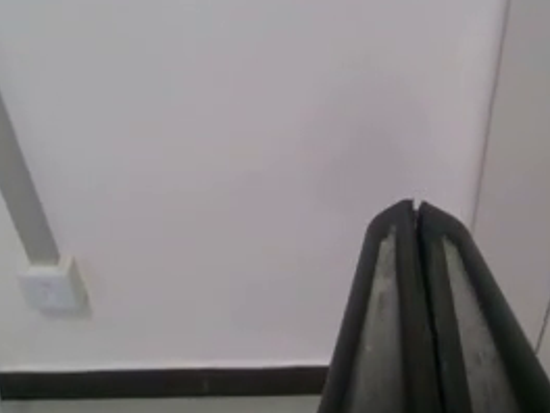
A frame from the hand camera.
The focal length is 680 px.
Of the spot at (455, 124) and the spot at (226, 341), the camera is farther from the spot at (226, 341).
The z-distance from the camera to the spot at (101, 17) is 0.839 m.
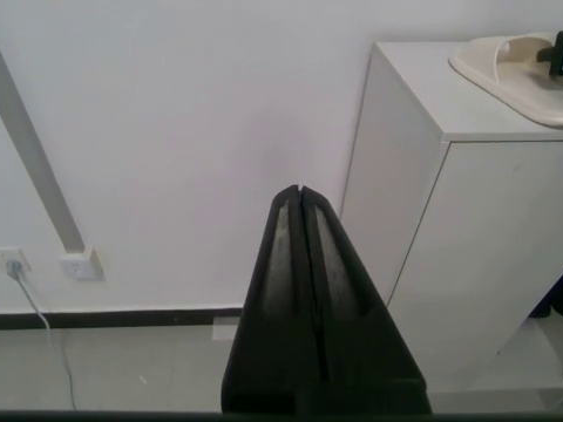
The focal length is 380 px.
Of the socket at (8, 260) and the wall at (188, 140), the camera is farther from the socket.
The z-distance from the camera to the spot at (231, 47) is 0.645 m.
